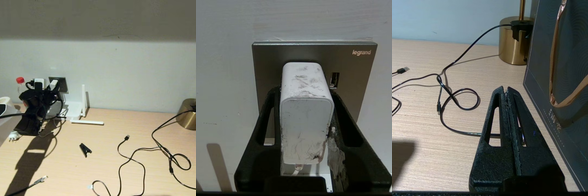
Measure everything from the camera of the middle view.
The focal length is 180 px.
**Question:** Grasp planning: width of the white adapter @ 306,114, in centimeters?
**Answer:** 3.0 cm

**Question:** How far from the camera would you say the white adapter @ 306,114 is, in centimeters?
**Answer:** The camera is 10.1 cm from the white adapter @ 306,114.

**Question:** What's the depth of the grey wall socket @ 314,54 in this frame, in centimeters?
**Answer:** Roughly 12.0 cm from the viewpoint.

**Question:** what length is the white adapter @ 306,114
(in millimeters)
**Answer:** I'd guess 71 mm.

